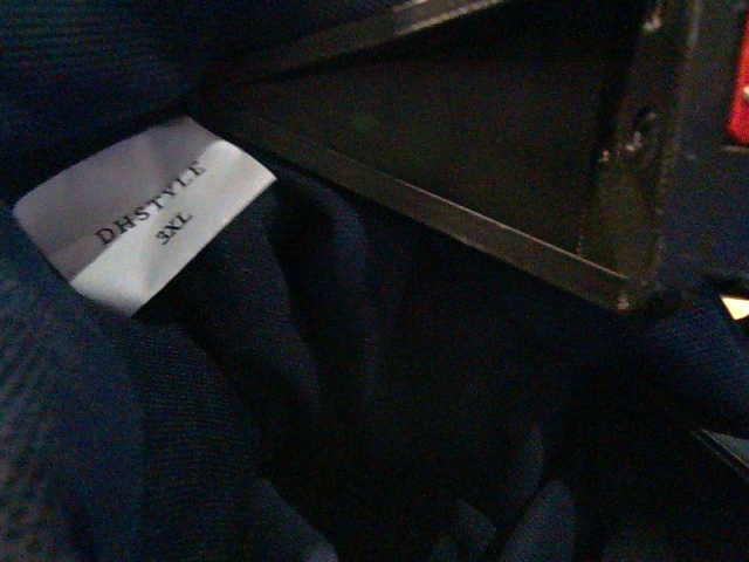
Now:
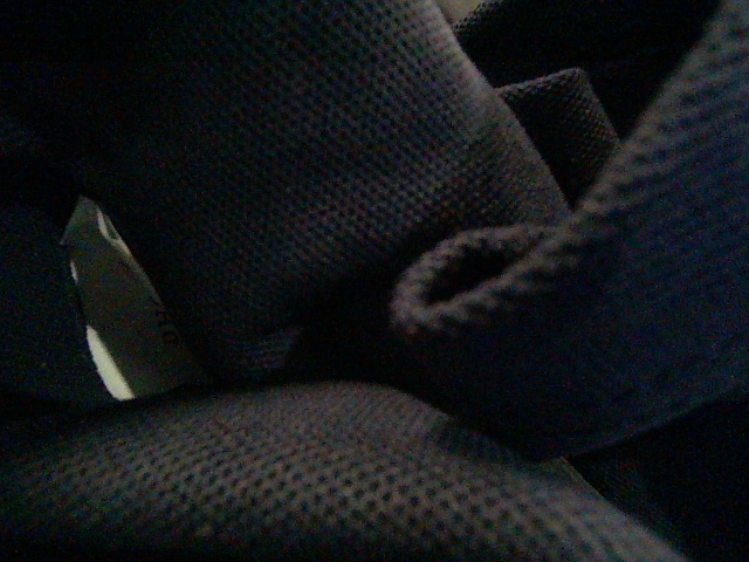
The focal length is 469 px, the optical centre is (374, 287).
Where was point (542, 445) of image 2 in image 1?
on the gripper
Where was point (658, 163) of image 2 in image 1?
out of view
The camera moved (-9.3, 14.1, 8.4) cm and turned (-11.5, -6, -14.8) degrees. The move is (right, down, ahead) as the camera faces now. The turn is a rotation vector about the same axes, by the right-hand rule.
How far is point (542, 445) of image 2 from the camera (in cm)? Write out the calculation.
Same point in image 1: it moves with the camera, so can't triangulate
Depth by eye ≈ 6.1 cm
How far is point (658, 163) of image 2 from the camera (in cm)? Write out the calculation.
Same point in image 1: out of view, so can't triangulate
Depth by eye ≈ 4.7 cm
